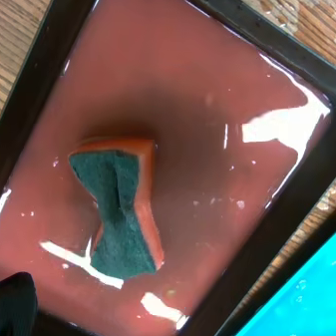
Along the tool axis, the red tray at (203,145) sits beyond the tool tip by 5.6 inches.
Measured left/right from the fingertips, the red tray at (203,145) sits 0.3 inches to the right.
